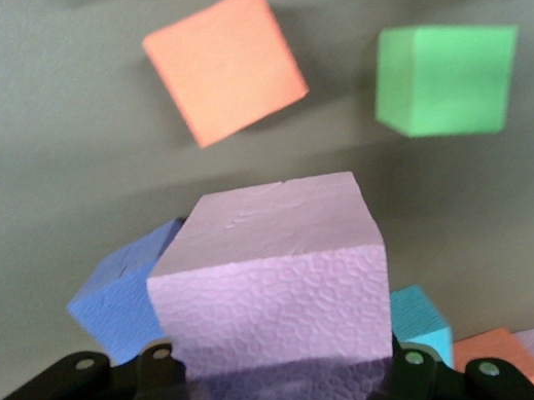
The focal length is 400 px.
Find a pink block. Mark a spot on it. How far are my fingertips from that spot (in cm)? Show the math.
Where the fingertips would meet: pixel (296, 331), depth ≈ 16.4 cm
Pink block: pixel (271, 276), depth ≈ 9.6 cm
Ahead = object depth - fingertip depth = 9.6 - 16.4 = -6.8 cm
Right of the fingertips ≈ -0.2 cm
Down from the fingertips ≈ -3.9 cm
Total distance = √(ahead² + right² + down²) = √((-6.8)² + (-0.2)² + (-3.9)²) = 7.8 cm
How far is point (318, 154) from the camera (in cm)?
28.3
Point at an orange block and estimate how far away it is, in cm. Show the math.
Position in the image: (225, 63)
Edges: (171, 93), (284, 40)
Span in the image = √((284 - 171)² + (93 - 40)²) = 125 px
True span ≈ 6.3 cm
Distance from the camera = focal length · true span / span in the image = 400 · 6.3 / 125 = 20.2 cm
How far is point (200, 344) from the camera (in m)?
0.10
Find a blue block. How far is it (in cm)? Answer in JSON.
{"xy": [113, 308], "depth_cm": 22.1}
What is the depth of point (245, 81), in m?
0.20
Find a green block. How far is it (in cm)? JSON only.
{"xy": [445, 77], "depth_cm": 22.0}
